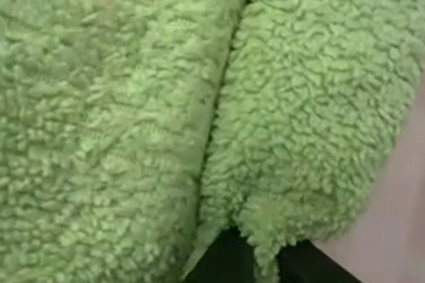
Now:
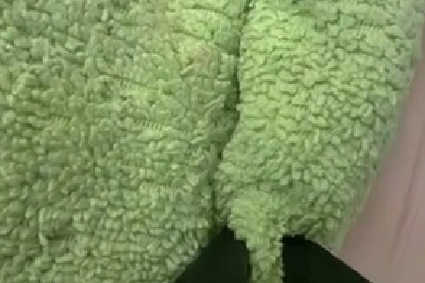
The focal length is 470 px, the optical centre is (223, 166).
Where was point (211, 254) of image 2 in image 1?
on the gripper
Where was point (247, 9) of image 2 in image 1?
out of view
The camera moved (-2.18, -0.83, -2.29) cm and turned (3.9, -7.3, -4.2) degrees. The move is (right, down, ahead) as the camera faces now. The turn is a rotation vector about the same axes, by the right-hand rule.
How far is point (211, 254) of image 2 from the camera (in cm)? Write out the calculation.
Same point in image 1: it moves with the camera, so can't triangulate
Depth by eye ≈ 8.5 cm
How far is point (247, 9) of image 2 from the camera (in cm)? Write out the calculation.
Same point in image 1: out of view, so can't triangulate
Depth by eye ≈ 9.4 cm
